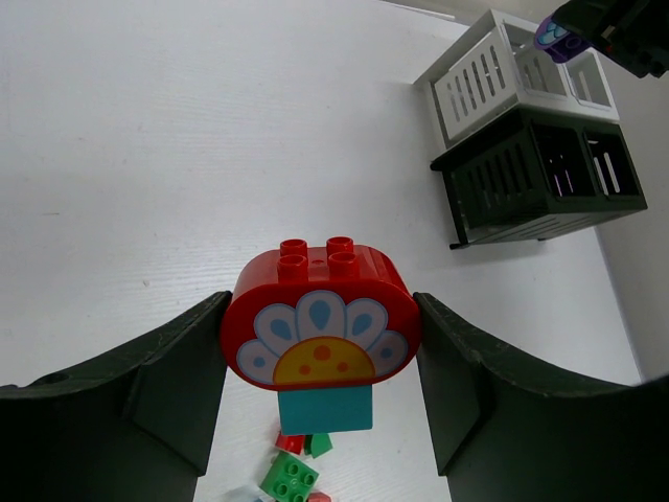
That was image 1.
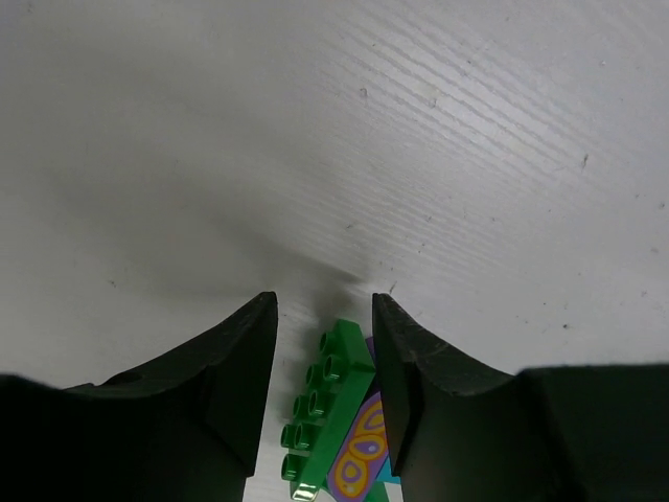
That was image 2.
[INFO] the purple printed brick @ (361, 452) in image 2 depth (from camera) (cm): 15
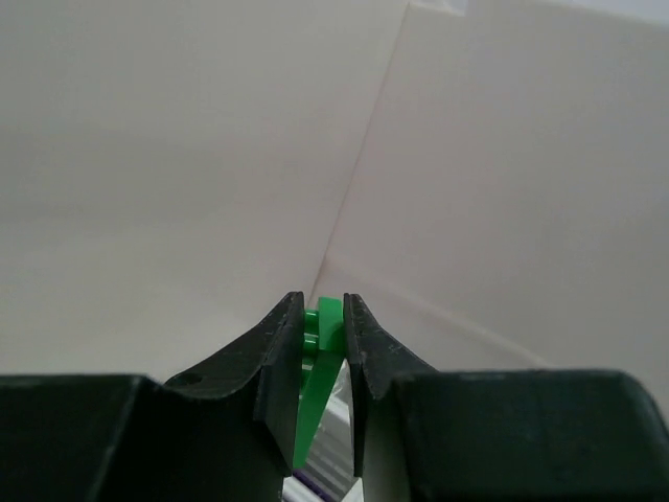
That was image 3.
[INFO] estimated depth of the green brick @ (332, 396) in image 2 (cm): 14
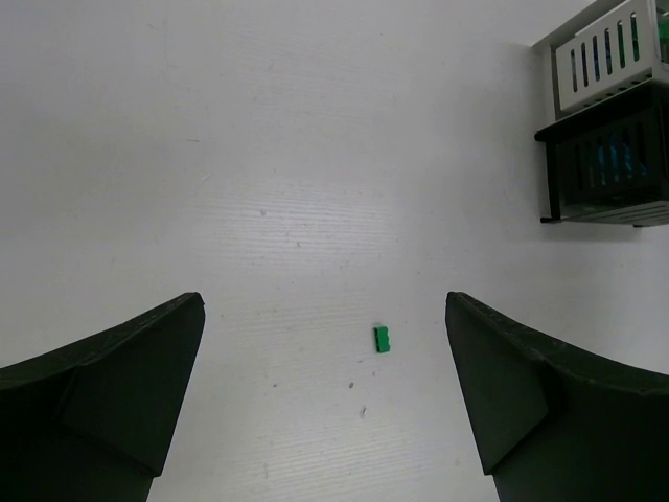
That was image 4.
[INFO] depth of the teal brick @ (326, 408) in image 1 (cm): 14
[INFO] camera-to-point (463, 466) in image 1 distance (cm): 9
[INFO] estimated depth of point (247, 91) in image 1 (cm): 40
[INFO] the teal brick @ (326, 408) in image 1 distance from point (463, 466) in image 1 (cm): 6
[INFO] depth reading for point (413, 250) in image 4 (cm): 41
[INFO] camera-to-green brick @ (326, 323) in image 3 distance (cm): 15
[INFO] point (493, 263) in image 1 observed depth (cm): 51
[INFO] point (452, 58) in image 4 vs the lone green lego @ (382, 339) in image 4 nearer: lone green lego @ (382, 339) in image 4
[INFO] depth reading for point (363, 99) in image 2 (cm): 13
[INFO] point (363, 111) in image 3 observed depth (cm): 55
